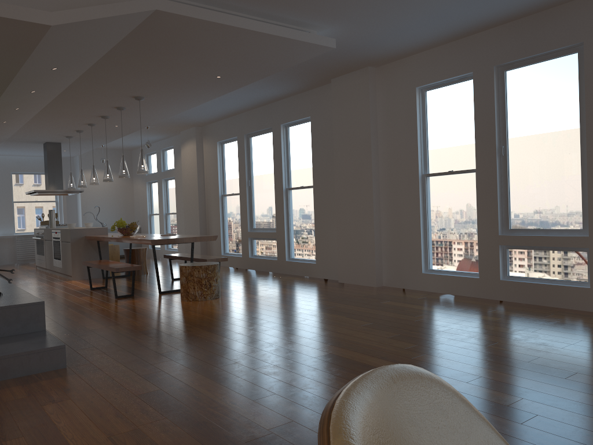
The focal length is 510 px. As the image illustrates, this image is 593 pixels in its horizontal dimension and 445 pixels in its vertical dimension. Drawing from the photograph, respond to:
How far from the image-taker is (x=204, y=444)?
2.17 meters

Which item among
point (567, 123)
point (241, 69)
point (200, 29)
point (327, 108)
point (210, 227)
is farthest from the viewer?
point (210, 227)

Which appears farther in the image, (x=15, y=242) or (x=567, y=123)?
(x=15, y=242)

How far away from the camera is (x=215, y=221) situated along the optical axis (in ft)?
32.2

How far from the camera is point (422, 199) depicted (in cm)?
592

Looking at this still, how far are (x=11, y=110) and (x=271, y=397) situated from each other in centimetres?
553

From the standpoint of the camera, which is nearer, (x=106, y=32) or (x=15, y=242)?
(x=106, y=32)

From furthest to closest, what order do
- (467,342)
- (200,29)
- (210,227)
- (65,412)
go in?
1. (210,227)
2. (200,29)
3. (467,342)
4. (65,412)

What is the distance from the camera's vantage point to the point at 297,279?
7330 millimetres

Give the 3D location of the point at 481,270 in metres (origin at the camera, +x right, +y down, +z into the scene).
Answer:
(1.91, 0.49, 5.29)

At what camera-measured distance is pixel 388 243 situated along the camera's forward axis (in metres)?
6.30

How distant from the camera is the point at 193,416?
2.47m

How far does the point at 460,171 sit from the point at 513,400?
338cm

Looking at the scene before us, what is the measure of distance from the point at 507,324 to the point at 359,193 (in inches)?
111

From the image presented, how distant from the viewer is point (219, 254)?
9754mm

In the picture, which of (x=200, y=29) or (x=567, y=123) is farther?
(x=567, y=123)

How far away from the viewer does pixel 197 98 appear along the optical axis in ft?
22.4

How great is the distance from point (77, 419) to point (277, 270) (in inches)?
228

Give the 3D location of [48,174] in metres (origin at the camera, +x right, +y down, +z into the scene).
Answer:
(-4.87, -0.95, 10.09)

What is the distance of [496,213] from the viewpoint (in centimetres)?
514

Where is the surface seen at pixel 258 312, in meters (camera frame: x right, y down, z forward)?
(-0.37, 0.88, 5.03)

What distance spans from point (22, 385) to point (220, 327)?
1666mm

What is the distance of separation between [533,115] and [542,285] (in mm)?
1612
